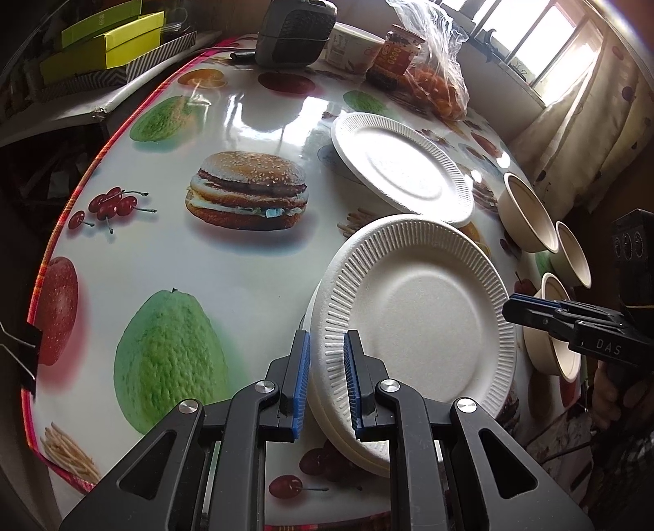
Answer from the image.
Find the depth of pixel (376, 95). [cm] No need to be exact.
33 cm.
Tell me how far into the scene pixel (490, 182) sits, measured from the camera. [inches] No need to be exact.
13 in.
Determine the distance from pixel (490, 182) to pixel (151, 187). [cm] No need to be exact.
46 cm.
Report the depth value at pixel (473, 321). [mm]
170 mm.
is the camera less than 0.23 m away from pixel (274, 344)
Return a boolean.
True
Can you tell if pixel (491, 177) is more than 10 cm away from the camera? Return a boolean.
True
